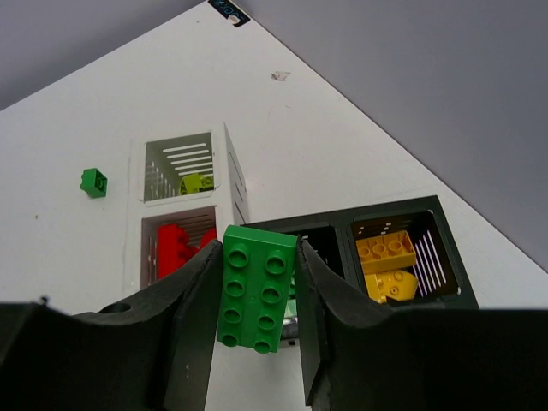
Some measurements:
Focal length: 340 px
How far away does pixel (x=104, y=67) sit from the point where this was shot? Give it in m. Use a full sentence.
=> Pixel (x=104, y=67) sits 0.618 m from the camera.
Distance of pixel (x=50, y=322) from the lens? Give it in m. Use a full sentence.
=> The depth of pixel (x=50, y=322) is 0.039 m.
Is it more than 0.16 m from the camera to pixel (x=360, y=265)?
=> Yes
